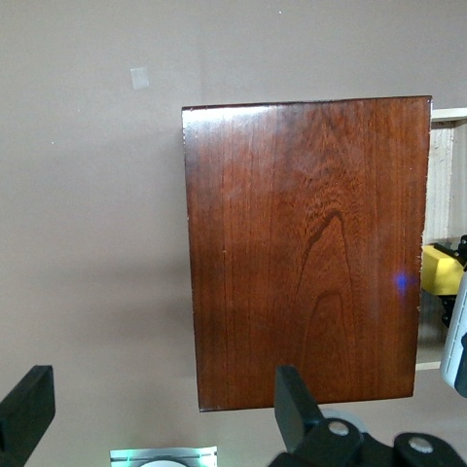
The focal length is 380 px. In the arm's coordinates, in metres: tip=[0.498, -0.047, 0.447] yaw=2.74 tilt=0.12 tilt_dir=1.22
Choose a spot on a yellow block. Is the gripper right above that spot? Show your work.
Yellow block: pixel (443, 271)
Going straight down, the gripper lands at: (179, 217)
Gap right in the picture ~ 0.308 m
Gap up in the picture ~ -0.041 m
Picture right, in the arm's axes = (cos(yaw), sin(yaw)) = (cos(2.74), sin(2.74)) = (-0.920, 0.391)
Picture up, in the arm's axes = (-sin(yaw), cos(yaw)) = (-0.391, -0.920)
Move = gap right * picture right + gap up * picture up = 0.308 * (-0.920, 0.391) + (-0.041) * (-0.391, -0.920) = (-0.267, 0.158) m
Target = tip + move = (0.498, -0.047) + (-0.267, 0.158) = (0.231, 0.111) m
Distance to move = sqrt((-0.267)**2 + 0.158**2) = 0.310 m
Lined up (within 0.02 m)? 0.310 >= 0.02, so no
